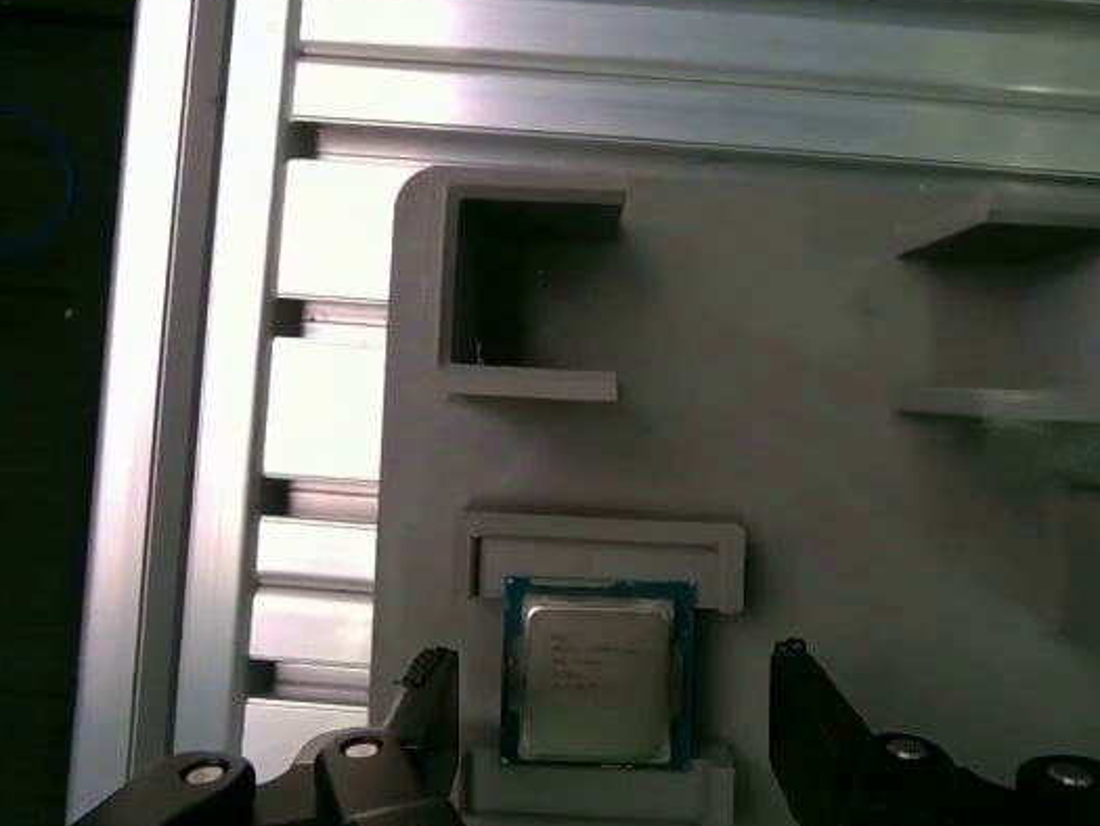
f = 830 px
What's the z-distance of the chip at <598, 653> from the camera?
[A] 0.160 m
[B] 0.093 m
[A]
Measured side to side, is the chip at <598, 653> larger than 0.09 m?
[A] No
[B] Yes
[A]
